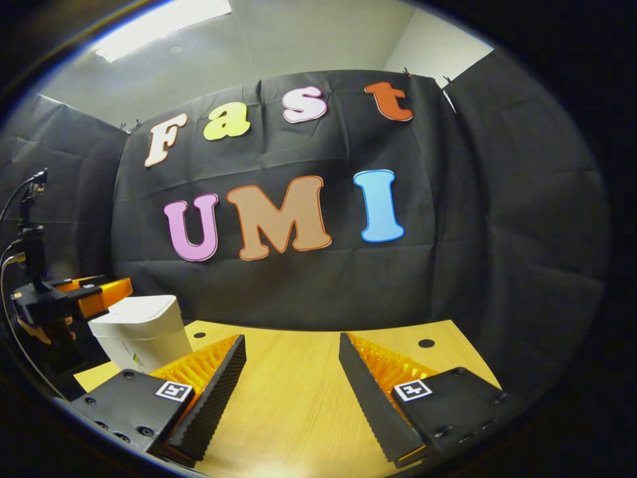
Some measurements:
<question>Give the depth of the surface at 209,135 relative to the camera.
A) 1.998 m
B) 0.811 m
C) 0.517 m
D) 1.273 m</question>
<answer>B</answer>
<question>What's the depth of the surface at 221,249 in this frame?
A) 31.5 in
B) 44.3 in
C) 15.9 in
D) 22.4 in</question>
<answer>A</answer>
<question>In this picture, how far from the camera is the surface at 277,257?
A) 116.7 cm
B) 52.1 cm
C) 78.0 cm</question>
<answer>C</answer>
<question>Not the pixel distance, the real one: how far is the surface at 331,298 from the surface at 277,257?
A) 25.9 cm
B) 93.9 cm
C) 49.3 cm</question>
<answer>A</answer>
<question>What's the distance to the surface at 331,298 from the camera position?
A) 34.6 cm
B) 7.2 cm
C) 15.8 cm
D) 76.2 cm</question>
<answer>D</answer>
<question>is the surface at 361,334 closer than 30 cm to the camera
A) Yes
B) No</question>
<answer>B</answer>
